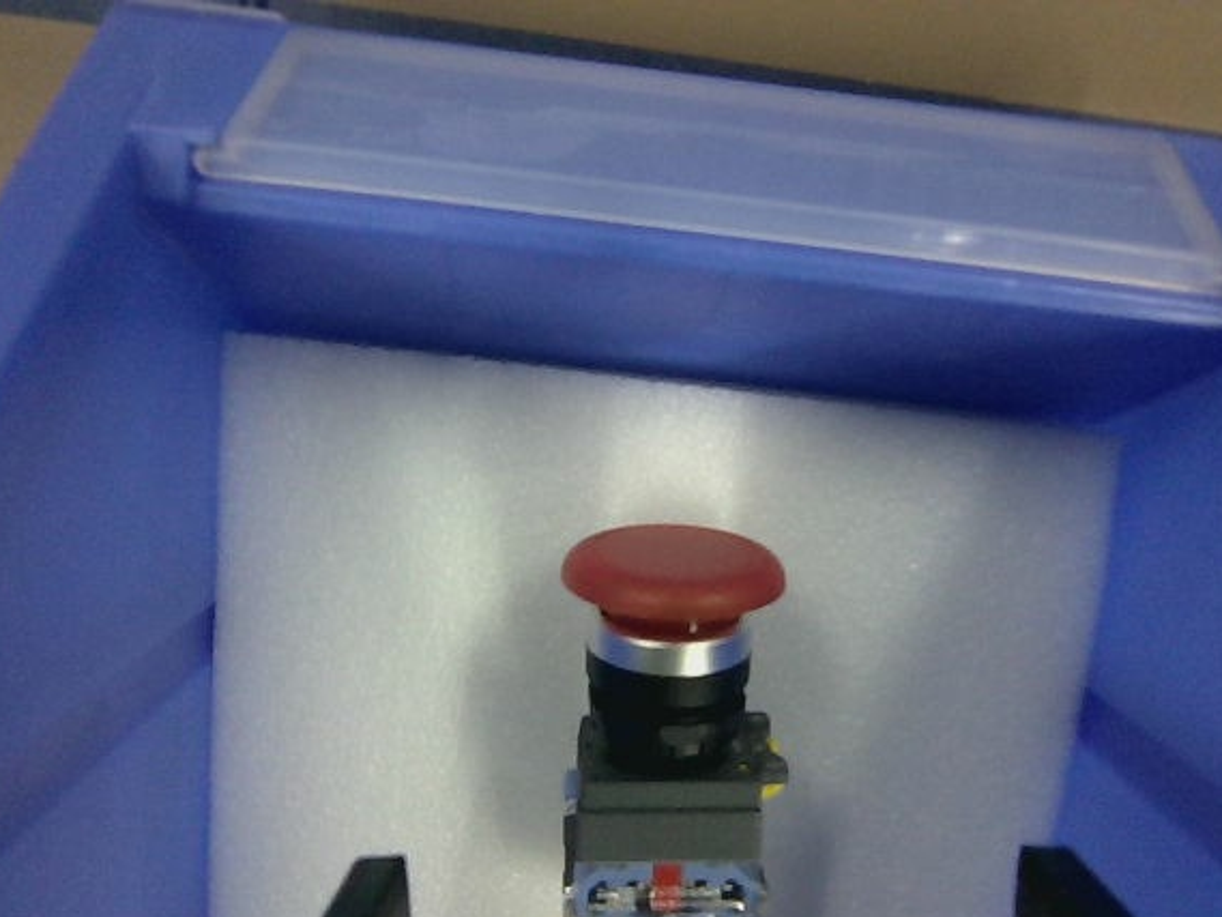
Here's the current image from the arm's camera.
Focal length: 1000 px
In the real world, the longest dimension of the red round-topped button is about 3.8 cm.
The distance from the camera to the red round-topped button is 16.4 cm.
